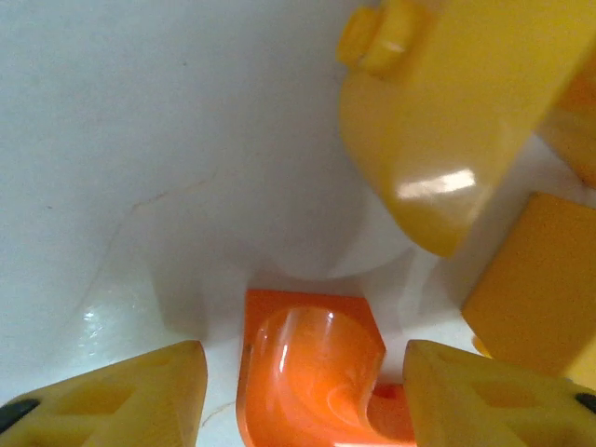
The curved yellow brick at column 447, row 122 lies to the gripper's right.
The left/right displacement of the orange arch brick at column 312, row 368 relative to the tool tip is 2 mm right.
